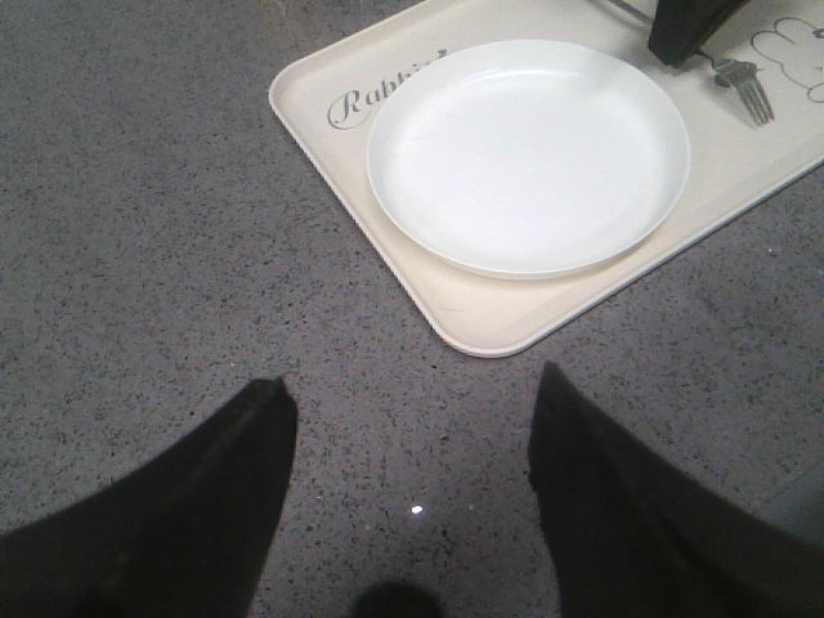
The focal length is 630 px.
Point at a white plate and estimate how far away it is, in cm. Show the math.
Pixel: (528, 160)
Edge pixels: (367, 159), (689, 159)
Apparent size = 689 - 367 = 322 px
True size ≈ 18.2 cm
Depth = focal length * true size / apparent size = 630 * 18.2 / 322 = 35.6 cm
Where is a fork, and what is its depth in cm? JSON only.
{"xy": [737, 74], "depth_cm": 40.0}
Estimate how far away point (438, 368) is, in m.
0.318
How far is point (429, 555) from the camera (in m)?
0.271
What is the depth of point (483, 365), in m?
0.316
